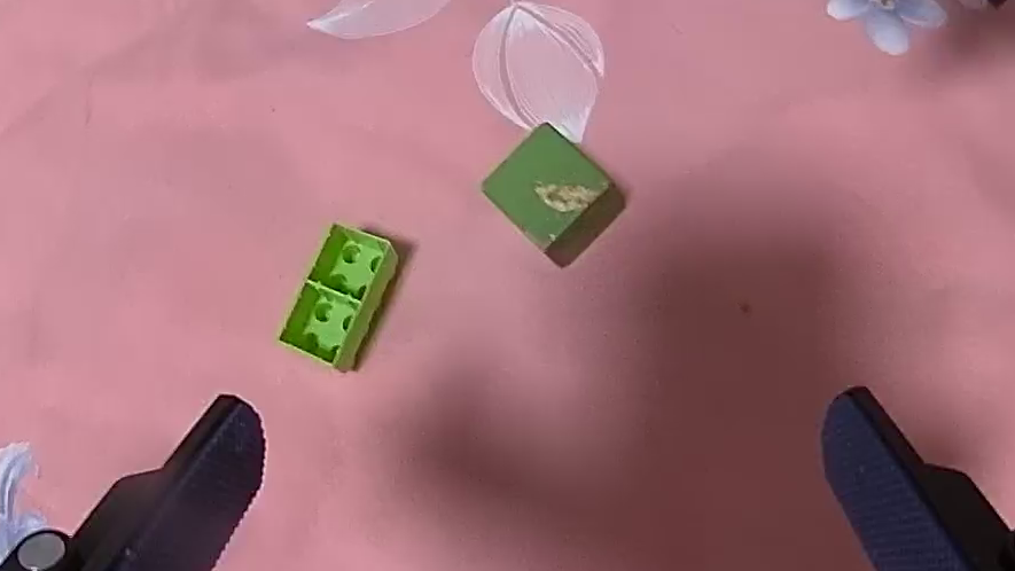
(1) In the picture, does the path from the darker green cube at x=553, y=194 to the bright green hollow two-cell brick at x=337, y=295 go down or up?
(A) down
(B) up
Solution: (A) down
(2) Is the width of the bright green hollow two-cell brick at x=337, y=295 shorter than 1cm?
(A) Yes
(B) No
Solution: (B) No
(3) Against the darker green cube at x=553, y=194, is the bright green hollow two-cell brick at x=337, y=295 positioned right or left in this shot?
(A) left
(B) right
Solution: (A) left
